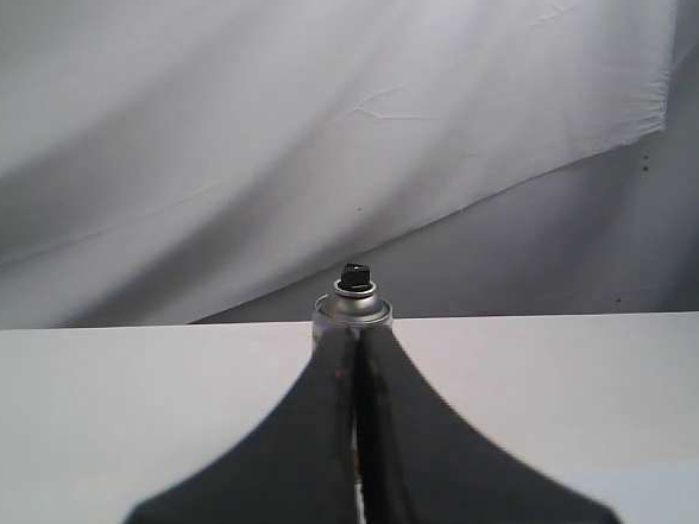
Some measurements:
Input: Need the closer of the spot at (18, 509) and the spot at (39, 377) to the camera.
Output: spot at (18, 509)
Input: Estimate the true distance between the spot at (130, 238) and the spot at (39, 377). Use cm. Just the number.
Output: 36
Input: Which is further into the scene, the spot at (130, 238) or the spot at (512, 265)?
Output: spot at (512, 265)
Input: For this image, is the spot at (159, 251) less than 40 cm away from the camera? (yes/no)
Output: no
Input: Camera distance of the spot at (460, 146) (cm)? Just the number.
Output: 96
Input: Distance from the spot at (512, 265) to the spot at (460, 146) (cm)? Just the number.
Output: 25
